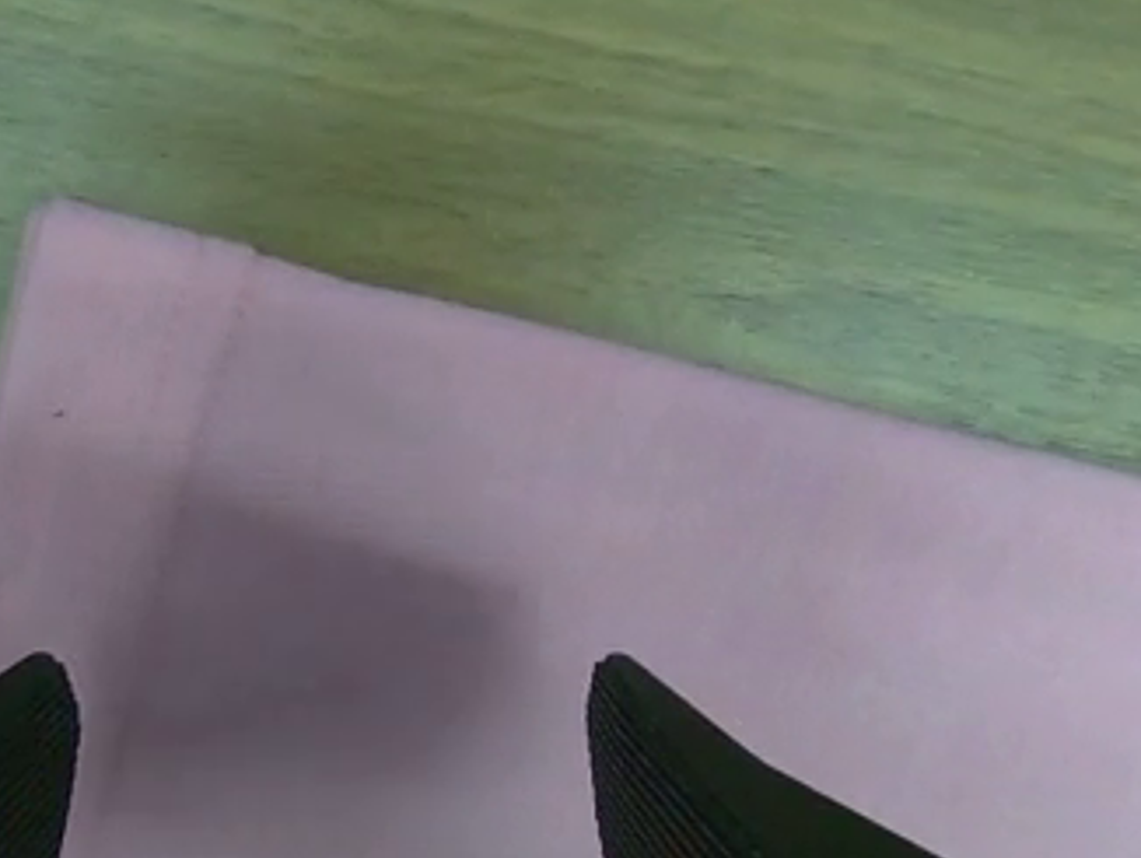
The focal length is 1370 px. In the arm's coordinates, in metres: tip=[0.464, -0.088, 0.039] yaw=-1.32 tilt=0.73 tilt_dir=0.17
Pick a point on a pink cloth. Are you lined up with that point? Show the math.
Pink cloth: at (327, 534)
Spot straight below the gripper: (321, 622)
Offset right in the picture ≈ 0.001 m
Offset up in the picture ≈ 0.012 m
Picture right, in the arm's axes = (cos(yaw), sin(yaw)) = (cos(-1.32), sin(-1.32)) = (0.248, -0.969)
Picture up, in the arm's axes = (-sin(yaw), cos(yaw)) = (0.969, 0.248)
Move = offset right × picture right + offset up × picture up = 0.001 × (0.248, -0.969) + 0.012 × (0.969, 0.248) = (0.012, 0.002) m
Goal = tip + move = (0.464, -0.088) + (0.012, 0.002) = (0.476, -0.086) m
Distance to move = √(0.012² + 0.002²) = 0.012 m
Lined up (within 0.02 m)? 0.012 < 0.02, so yes
